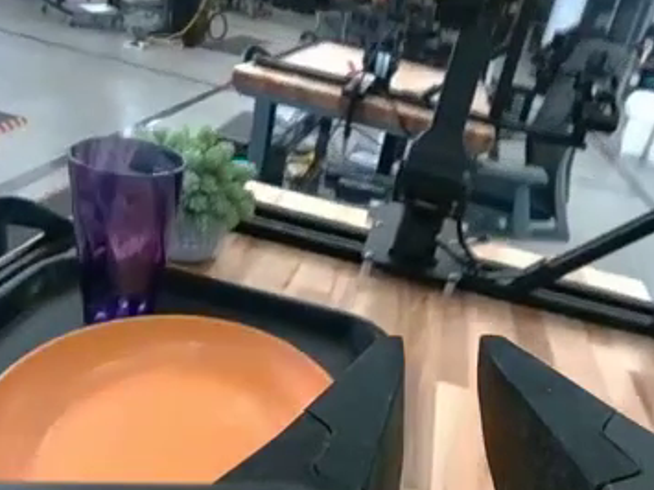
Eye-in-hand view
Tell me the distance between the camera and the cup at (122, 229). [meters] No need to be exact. The depth is 0.50 metres.
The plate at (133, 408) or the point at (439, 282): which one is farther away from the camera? Looks like the point at (439, 282).
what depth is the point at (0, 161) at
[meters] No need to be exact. 2.99 metres from the camera.
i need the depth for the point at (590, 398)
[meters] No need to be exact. Roughly 0.08 metres from the viewpoint.
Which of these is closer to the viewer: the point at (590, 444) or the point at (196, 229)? That's the point at (590, 444).
